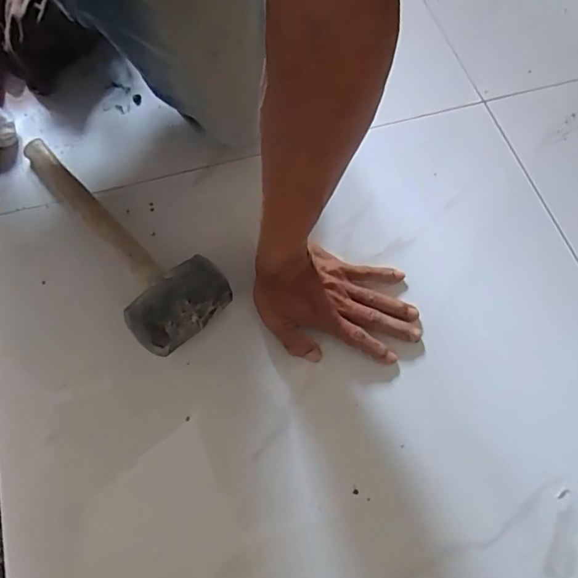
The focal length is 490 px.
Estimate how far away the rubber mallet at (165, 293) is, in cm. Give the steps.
Opposite edges: (35, 138), (200, 330)
True size ~ 25.4 cm
Size in pixels = sqrt((200 - 35)**2 + (330 - 138)**2) = 253 px
Depth = focal length * true size / size in pixels = 490 * 25.4 / 253 = 49.2 cm
